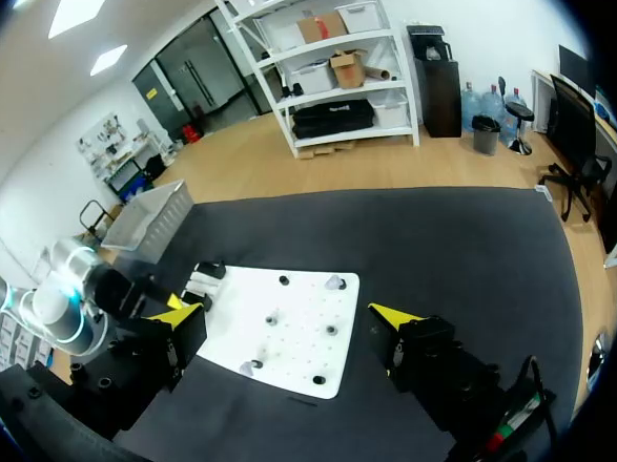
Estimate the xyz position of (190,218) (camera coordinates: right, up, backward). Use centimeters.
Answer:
(-30.8, 3.2, -52.7)

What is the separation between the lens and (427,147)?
1591mm

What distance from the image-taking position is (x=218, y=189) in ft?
7.179

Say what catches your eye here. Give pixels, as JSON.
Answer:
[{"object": "grey plastic box", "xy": [152, 210]}]

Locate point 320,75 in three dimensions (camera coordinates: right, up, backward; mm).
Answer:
(105, 1158, -1359)

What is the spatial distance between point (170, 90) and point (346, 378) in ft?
16.326

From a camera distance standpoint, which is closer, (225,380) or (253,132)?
(225,380)

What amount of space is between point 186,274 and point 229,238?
0.117 meters

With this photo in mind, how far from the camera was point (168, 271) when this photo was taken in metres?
0.416

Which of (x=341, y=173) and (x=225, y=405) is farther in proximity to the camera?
(x=341, y=173)

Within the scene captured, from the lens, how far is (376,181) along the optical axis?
152.2cm

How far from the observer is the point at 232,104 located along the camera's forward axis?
3.468 metres

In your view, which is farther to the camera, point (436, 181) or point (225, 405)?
point (436, 181)

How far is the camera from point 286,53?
122.4cm

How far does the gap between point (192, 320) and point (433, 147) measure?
1998mm

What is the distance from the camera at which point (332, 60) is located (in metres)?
1.197

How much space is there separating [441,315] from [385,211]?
18.5 cm

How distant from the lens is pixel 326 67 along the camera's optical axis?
131.0 cm
